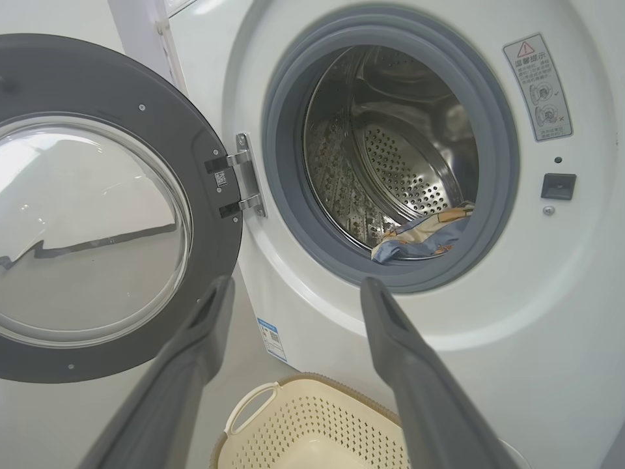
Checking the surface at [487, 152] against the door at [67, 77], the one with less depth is the surface at [487, 152].
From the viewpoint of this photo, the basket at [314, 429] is 56.6 cm away.
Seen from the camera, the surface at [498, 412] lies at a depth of 39.1 cm.
